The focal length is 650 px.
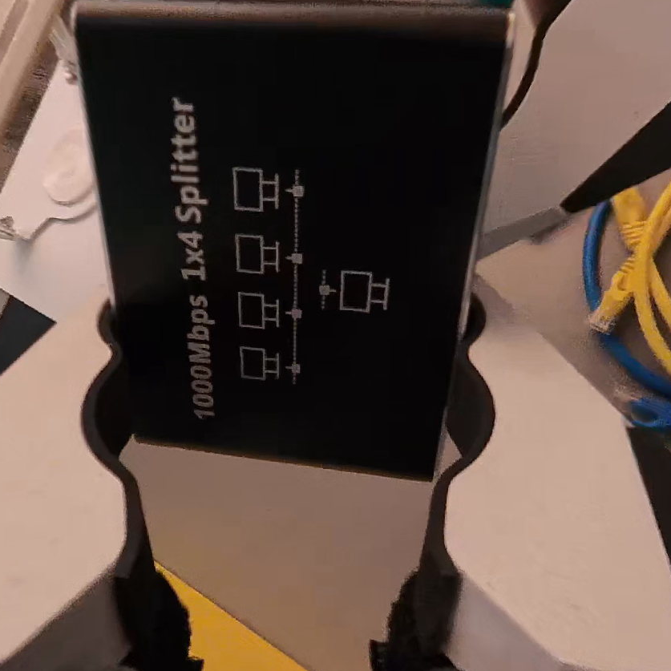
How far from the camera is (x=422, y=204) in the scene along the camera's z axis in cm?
9.9

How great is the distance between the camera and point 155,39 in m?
0.090

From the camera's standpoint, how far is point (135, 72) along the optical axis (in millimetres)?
93

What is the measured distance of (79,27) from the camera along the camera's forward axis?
3.57 inches

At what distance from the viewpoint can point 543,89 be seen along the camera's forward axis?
0.119 meters

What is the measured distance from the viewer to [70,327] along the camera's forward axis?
0.361ft

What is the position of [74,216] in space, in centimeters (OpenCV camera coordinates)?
(-20.2, -9.2, 48.2)

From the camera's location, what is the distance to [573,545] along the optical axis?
0.075 m

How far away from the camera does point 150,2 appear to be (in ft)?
0.293

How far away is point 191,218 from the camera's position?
103mm
